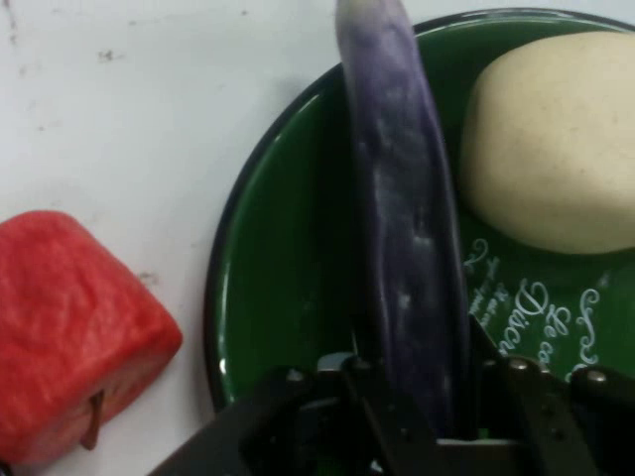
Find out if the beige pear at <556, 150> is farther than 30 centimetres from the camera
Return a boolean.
false
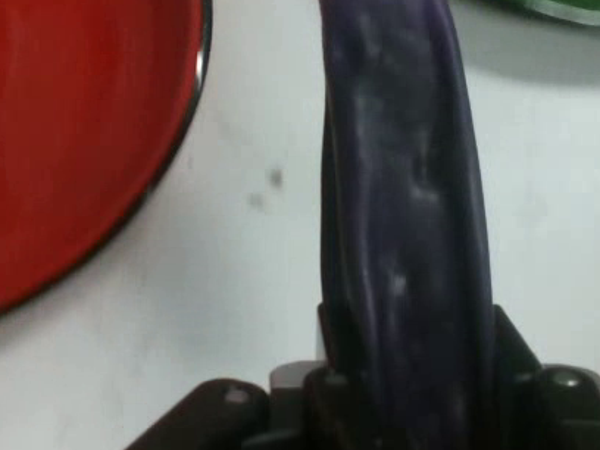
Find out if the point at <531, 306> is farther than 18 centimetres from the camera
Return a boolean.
true
